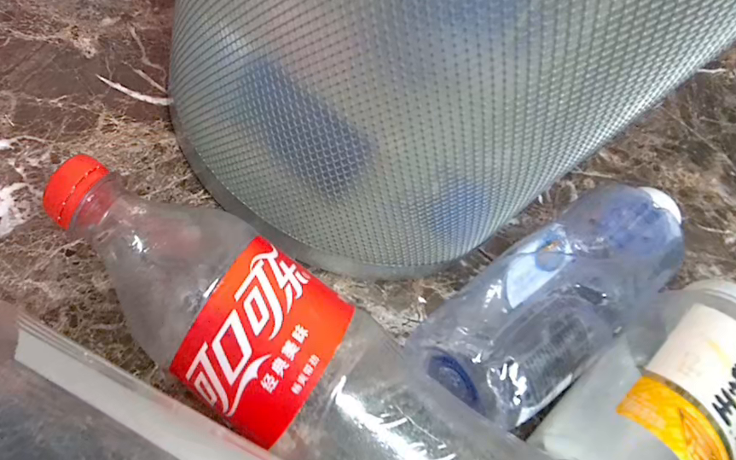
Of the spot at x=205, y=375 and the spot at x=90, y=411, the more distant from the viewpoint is the spot at x=205, y=375.
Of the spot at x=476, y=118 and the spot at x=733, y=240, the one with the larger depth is the spot at x=733, y=240.
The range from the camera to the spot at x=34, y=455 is 14.6cm.
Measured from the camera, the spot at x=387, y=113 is 21.7cm away.
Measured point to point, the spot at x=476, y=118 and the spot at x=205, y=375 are 12.8cm apart.
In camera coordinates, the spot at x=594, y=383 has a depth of 27.5cm.
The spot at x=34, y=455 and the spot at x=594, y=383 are 22.1cm apart.
